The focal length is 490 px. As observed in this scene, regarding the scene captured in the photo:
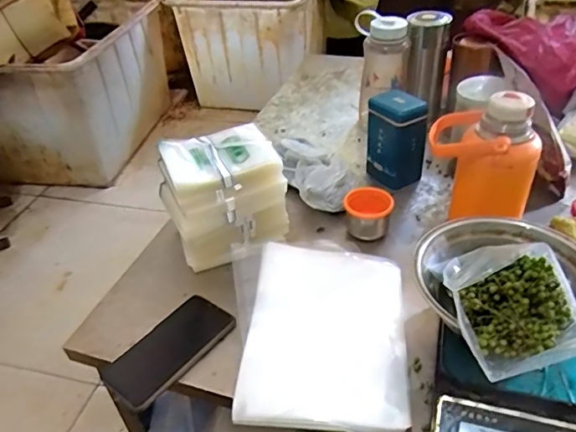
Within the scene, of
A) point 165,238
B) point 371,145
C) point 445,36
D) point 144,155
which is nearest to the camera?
point 165,238

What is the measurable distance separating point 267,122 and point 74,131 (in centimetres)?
79.0

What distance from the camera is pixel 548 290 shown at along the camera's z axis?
1.346ft

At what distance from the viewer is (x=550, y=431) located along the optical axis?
454 mm

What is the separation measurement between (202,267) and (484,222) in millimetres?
375

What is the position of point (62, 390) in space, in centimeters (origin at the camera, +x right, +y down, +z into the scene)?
(-47.9, 37.0, 103.9)

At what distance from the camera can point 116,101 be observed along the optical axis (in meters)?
1.595

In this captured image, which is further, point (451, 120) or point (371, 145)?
point (371, 145)

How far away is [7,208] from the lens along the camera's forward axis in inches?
60.84

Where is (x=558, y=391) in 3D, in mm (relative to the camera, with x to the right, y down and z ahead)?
(255, 165, 461)

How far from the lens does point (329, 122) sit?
1.031 meters

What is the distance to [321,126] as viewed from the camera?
101.8 cm

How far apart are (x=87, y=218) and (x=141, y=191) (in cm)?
19.1

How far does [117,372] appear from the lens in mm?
564

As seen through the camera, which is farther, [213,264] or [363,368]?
[213,264]

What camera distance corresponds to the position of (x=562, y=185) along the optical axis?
78.4cm

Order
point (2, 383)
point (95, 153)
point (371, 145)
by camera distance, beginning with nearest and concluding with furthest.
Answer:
point (371, 145)
point (2, 383)
point (95, 153)

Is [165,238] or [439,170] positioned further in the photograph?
[439,170]

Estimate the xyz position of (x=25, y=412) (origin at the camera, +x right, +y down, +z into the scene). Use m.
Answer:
(-0.534, 0.399, 0.996)

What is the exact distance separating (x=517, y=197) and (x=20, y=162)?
1520 millimetres

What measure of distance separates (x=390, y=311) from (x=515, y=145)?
0.264 m

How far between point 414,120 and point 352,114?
1.002ft

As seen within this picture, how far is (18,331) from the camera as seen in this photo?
1.250 meters
